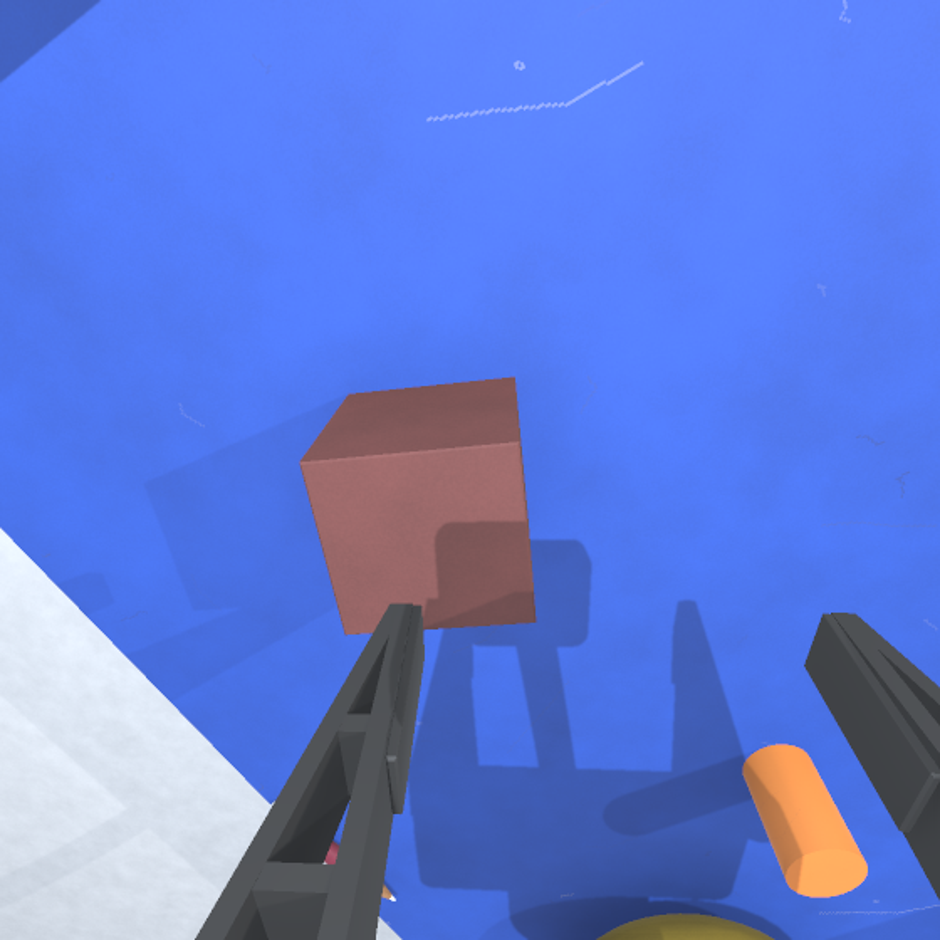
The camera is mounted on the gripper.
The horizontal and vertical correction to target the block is 41 millimetres to the left and 3 millimetres up.
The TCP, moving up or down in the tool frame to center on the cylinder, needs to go 141 millimetres down.
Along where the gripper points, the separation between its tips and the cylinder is 51 millimetres.
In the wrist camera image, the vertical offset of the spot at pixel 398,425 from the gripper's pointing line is 16 millimetres up.
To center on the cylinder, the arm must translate right.
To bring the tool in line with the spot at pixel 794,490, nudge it right.
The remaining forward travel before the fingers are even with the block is 41 millimetres.
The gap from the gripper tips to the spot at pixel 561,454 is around 95 millimetres.
